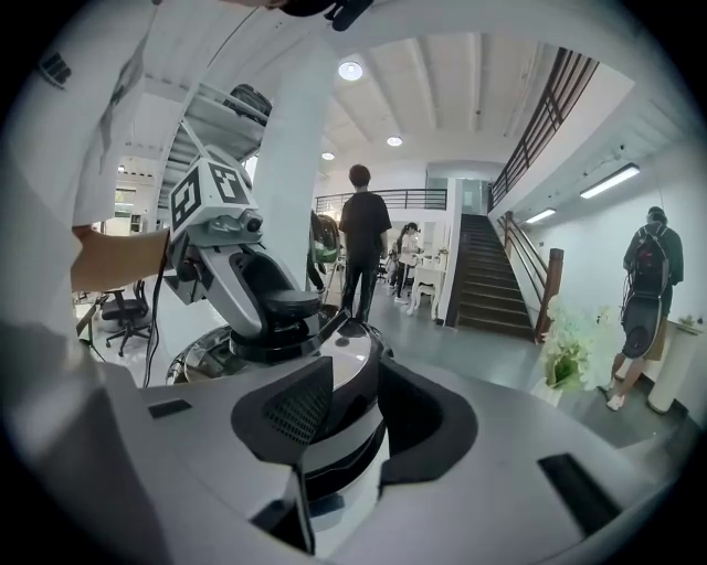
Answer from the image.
**Not the pixel distance, the real one: how far is pixel (x=391, y=149) from pixel (x=485, y=258)? Round it.**
566 centimeters

**Not the pixel distance, the real one: how far is pixel (x=470, y=190) from pixel (x=509, y=270)? Round it.**
435 centimeters

**Not the pixel distance, the real one: how far is pixel (x=455, y=256) from pixel (x=443, y=342)? Round it.**
112 centimeters

**Tell me how far into the scene pixel (x=470, y=190) sits, measured from the camera. Round it.**
527 centimeters

**Of pixel (x=485, y=258) and pixel (x=249, y=308), which sits deeper in the scene?**
Pixel (x=485, y=258)

